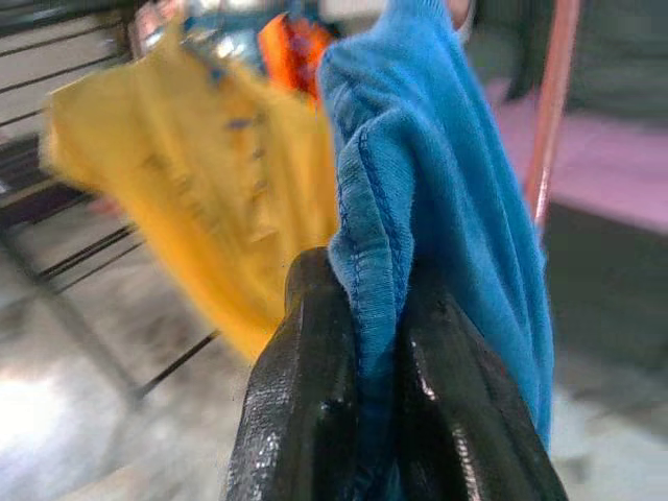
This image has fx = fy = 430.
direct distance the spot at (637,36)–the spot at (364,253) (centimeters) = 120.8
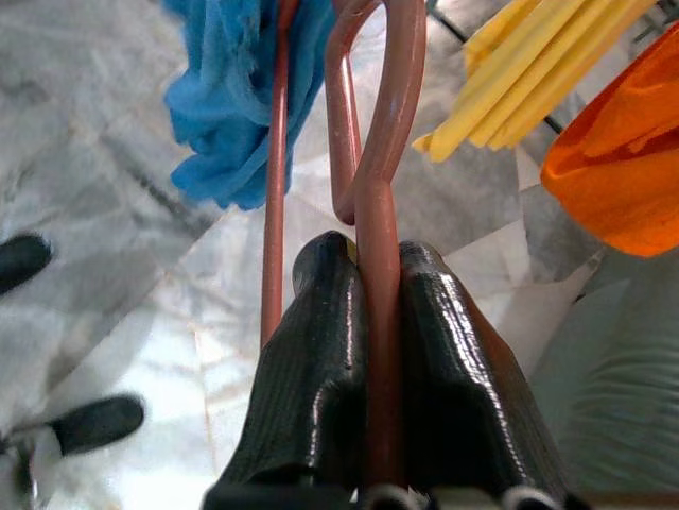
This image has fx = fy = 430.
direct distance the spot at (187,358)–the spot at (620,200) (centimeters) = 67.7
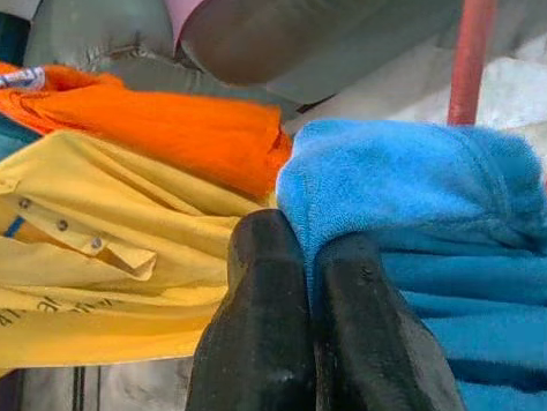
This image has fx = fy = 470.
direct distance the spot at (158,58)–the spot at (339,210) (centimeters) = 82.9
